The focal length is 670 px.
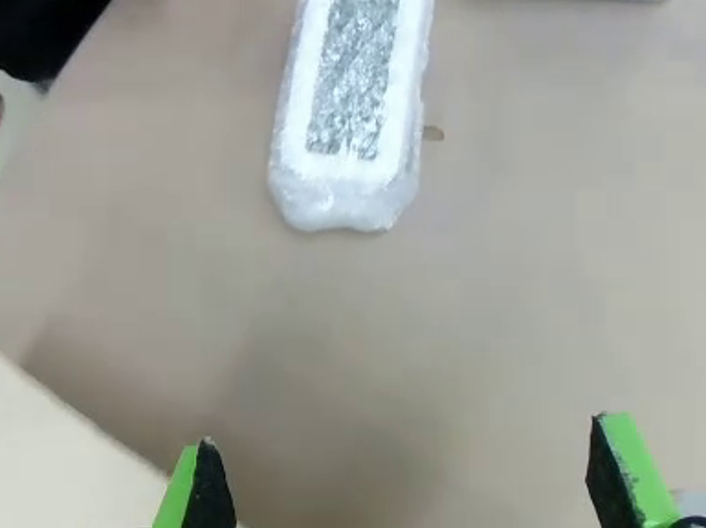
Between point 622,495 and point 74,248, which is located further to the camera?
point 74,248

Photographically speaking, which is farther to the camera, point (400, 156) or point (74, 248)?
point (74, 248)

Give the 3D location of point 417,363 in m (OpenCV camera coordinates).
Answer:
(0.040, 0.063, 0.412)

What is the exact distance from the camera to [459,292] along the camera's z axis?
413 mm

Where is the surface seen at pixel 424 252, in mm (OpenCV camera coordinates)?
(45, -7, 414)

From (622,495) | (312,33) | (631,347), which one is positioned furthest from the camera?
(631,347)

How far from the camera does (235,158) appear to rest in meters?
0.419

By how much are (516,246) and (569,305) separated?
52 millimetres

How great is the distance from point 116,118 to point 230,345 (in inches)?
6.72

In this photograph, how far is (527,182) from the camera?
0.414m

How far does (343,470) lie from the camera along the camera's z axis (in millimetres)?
411

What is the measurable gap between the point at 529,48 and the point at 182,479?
1.248 feet

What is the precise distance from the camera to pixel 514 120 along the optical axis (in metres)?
0.416

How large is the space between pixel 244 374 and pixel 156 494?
4.75 inches

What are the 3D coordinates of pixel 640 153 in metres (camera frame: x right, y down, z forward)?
(0.193, -0.074, 0.413)

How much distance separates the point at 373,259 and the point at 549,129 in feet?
0.471

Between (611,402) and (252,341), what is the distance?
0.238m

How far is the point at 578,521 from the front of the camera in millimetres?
407

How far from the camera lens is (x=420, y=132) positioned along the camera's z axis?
41.7 centimetres

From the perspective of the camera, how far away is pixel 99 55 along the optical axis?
424mm

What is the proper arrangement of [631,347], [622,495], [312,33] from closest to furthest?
[622,495] < [312,33] < [631,347]

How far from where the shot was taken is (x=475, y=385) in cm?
41.1

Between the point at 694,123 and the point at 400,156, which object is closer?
the point at 400,156
